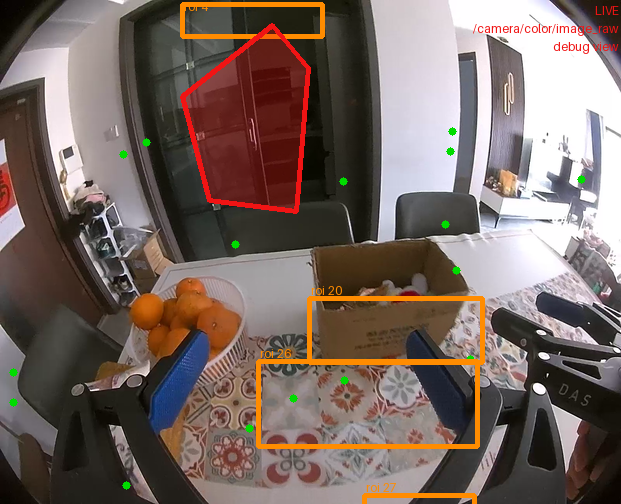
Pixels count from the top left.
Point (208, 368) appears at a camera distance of 33.2 centimetres.
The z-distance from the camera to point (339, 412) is 31.8 centimetres.
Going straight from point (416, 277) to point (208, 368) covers 41.8 centimetres.
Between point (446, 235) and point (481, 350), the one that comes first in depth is point (481, 350).
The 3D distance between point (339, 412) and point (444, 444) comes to 18.2 centimetres.
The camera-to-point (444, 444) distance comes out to 23.8 centimetres.
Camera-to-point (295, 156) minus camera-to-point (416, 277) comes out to 109.8 centimetres.
